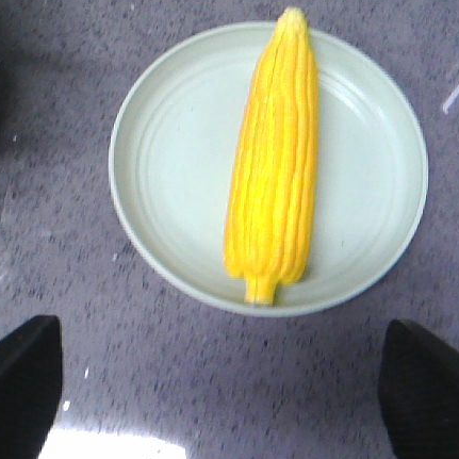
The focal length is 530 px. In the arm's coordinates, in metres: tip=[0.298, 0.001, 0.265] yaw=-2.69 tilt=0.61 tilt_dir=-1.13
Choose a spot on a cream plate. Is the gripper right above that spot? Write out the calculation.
Cream plate: pixel (178, 123)
Where the gripper would land: (216, 357)
Gap right in the image ≈ -0.028 m
Gap up in the image ≈ 0.151 m
Image right, in the arm's axes = (cos(yaw), sin(yaw)) = (cos(-2.69), sin(-2.69)) = (-0.900, -0.436)
Image up, in the arm's axes = (-sin(yaw), cos(yaw)) = (0.436, -0.900)
Move = gap right × image right + gap up × image up = -0.028 × (-0.900, -0.436) + 0.151 × (0.436, -0.900) = (0.091, -0.124) m
New position = tip + move = (0.298, 0.001) + (0.091, -0.124) = (0.389, -0.123) m
Distance to move = √(0.091² + (-0.124)²) = 0.154 m
Lined up (within 0.02 m)? 0.154 ≥ 0.02, so no
